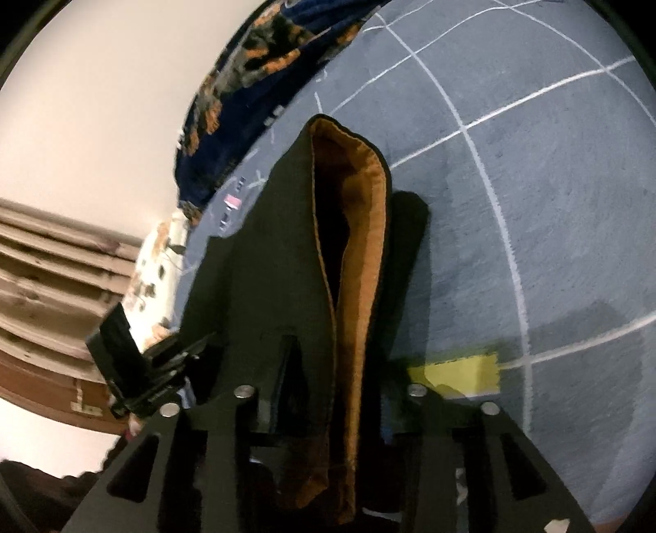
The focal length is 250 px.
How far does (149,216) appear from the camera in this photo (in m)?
0.84

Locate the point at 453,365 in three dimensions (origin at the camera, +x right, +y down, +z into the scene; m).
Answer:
(0.054, 0.038, 0.095)

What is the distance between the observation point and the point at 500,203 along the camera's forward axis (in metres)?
0.09

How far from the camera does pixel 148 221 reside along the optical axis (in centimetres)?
87.1

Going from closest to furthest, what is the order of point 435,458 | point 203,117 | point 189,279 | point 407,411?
point 435,458
point 407,411
point 203,117
point 189,279

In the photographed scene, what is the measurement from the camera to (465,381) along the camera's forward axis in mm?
89

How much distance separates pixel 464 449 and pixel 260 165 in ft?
1.26

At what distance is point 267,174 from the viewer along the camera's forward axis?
306mm

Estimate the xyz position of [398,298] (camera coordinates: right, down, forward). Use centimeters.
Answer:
(3.6, 1.1, 12.5)

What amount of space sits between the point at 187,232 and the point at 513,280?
855 millimetres

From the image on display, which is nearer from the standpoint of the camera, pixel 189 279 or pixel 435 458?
pixel 435 458

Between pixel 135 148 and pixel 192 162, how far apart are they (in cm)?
34.3

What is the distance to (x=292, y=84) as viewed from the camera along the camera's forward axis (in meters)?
0.30

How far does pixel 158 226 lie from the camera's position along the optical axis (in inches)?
32.66

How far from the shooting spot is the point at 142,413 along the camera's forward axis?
0.18 meters

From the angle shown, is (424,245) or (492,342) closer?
(492,342)

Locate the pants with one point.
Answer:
[263,263]

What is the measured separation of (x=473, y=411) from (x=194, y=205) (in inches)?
26.34
